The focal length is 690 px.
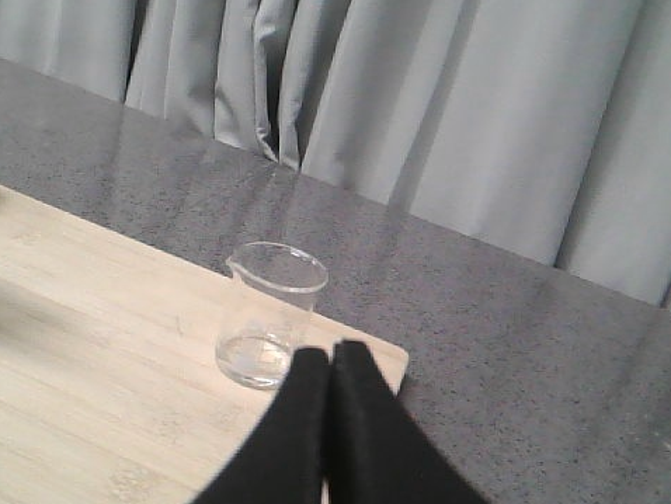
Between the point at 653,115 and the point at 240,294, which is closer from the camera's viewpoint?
the point at 240,294

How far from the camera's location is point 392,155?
2.512ft

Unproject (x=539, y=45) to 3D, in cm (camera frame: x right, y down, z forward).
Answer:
(20.2, -20.4, 67.1)

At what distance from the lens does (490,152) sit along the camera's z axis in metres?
0.721

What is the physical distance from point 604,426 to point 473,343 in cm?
10.3

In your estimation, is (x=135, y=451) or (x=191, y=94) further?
(x=191, y=94)

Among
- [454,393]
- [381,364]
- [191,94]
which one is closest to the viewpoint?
[381,364]

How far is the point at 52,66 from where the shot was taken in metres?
0.835

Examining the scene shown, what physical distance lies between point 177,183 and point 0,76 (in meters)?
0.301

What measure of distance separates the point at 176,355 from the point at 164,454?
73 mm

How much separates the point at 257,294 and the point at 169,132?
1.574 ft

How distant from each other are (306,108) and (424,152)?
14.1cm

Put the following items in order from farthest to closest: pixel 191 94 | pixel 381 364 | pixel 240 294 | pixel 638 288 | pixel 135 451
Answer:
pixel 191 94 > pixel 638 288 > pixel 381 364 > pixel 240 294 > pixel 135 451

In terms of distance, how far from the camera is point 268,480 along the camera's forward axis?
7.6 centimetres

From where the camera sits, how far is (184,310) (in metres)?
0.408

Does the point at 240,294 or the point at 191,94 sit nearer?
the point at 240,294

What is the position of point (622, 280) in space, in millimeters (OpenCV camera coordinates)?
(298, 29, 719)

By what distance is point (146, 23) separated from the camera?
2.601 ft

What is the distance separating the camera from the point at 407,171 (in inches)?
30.52

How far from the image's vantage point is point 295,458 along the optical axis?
8.1cm

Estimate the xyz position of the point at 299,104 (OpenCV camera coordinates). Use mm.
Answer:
(-39, -162, 748)

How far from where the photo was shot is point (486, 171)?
0.727m

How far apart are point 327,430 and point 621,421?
442 millimetres
